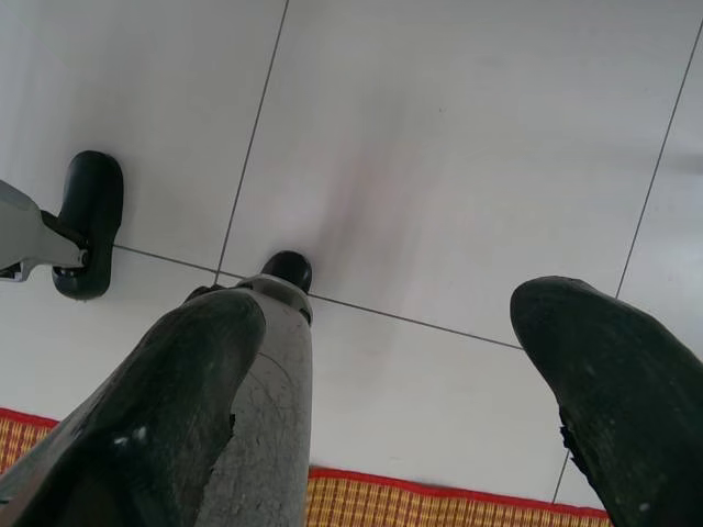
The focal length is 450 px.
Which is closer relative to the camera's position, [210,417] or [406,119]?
[210,417]

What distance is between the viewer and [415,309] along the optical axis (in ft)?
1.959

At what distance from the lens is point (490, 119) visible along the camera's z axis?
57.5 centimetres

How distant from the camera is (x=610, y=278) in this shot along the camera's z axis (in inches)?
23.90

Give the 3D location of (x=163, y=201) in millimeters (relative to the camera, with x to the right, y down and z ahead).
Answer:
(-243, -73, 575)

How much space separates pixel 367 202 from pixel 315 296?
142 millimetres

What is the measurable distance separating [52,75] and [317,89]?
32.4cm

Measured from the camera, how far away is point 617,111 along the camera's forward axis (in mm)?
590

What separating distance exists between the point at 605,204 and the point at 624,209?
0.027 meters

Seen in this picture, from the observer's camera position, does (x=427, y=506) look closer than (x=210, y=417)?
No

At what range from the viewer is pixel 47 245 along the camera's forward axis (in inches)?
17.97

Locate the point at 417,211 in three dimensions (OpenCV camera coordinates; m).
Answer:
(0.085, -0.061, 0.586)

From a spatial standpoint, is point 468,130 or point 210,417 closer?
point 210,417

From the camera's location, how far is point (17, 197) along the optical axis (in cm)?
40.6

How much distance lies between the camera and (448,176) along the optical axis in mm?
578

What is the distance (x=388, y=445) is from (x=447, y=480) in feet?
0.306

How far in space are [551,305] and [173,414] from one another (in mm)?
69

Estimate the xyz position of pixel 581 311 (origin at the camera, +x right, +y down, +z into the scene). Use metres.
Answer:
(0.041, 0.009, 0.079)

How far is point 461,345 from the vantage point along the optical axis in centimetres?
61.3

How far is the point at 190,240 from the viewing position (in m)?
0.580

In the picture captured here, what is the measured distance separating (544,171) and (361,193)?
240 mm
